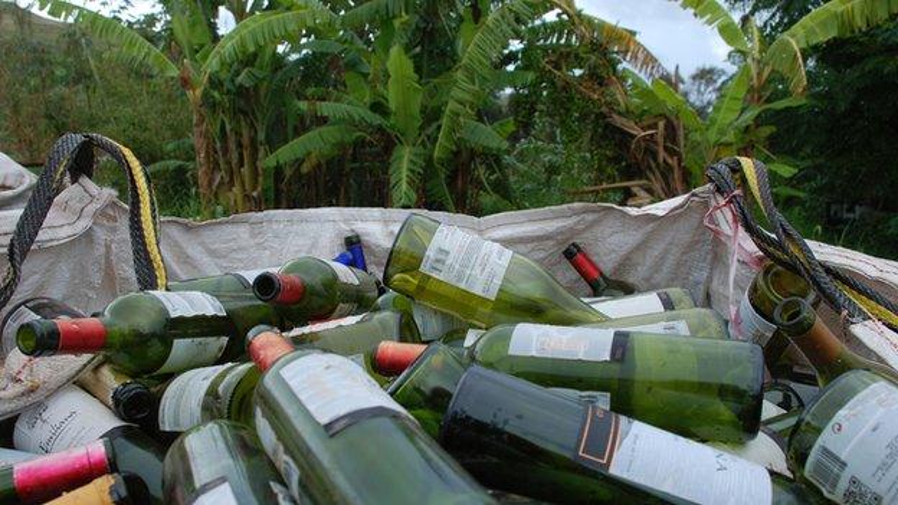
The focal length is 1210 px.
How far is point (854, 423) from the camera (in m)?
0.83
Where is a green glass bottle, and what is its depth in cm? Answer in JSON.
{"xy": [641, 373], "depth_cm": 92.3}
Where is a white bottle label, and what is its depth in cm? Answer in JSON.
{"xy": [334, 387], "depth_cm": 77.1}
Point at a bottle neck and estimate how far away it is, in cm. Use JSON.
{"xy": [62, 337], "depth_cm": 94.9}
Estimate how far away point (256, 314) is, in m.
1.17
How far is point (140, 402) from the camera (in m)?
0.98
